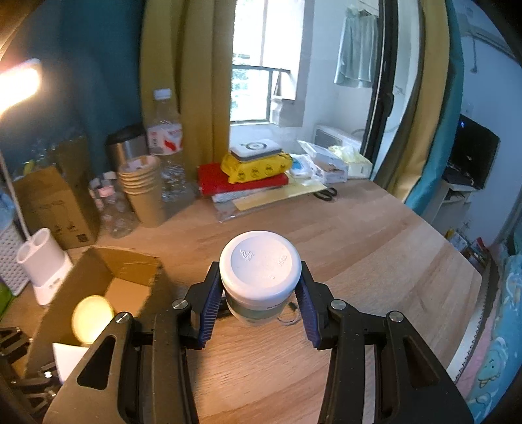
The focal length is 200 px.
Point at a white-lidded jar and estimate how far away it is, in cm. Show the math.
Location: (260, 267)
Endpoints: (223, 286), (301, 264)
Size in pixels = sqrt((301 - 223)**2 + (286 - 264)**2) = 81 px
Actual size ~ 4.1 cm
Depth = focal length * actual size / size in pixels = 200 * 4.1 / 81 = 10.1 cm
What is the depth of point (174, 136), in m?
0.324
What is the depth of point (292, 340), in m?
0.192
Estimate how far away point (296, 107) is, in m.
2.013
